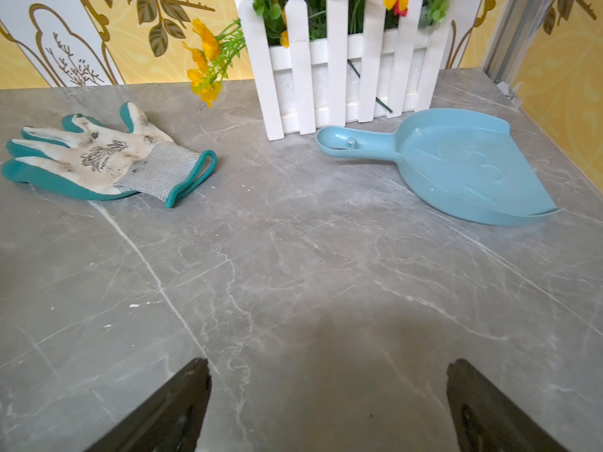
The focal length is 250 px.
Q1. Looking at this photo, what's the depth of the surface at column 241, row 45 (centimetres)?
A1. 24 cm

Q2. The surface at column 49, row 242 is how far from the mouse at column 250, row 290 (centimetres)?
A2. no mouse in this image

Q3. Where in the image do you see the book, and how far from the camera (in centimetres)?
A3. book not visible

Q4. How far is the teal glove at column 103, row 160 from me, looking through this camera (centimetres)?
A4. 27 cm

Q5. Any blue dustpan in view? (Y/N)
A5. Y

